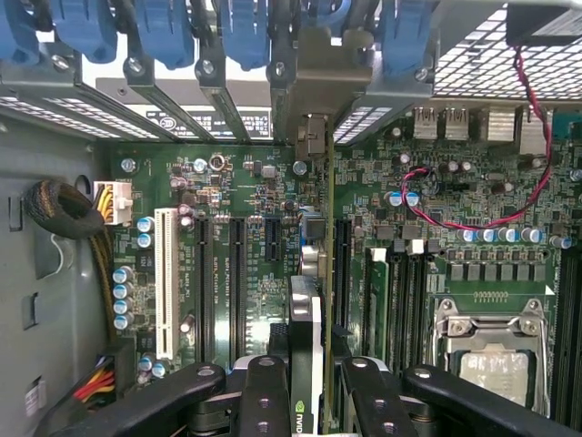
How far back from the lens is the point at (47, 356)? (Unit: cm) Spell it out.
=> Seventeen centimetres
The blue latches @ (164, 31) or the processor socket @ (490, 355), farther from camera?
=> The processor socket
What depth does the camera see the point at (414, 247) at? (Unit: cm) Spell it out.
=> Twenty centimetres
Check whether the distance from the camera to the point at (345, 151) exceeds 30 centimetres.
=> No
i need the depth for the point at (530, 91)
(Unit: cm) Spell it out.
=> Eleven centimetres
